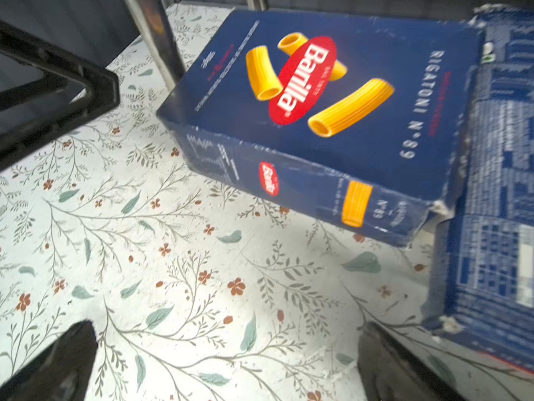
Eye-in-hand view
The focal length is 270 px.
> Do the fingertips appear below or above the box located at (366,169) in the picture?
The fingertips appear below the box located at (366,169) in the picture.
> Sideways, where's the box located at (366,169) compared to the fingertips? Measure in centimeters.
About 8.0 centimeters to the right, I think.
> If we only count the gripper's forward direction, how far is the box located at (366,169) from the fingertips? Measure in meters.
Close to 0.084 meters.
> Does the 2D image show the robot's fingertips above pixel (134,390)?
Yes.
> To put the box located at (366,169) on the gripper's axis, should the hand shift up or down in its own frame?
Go up.
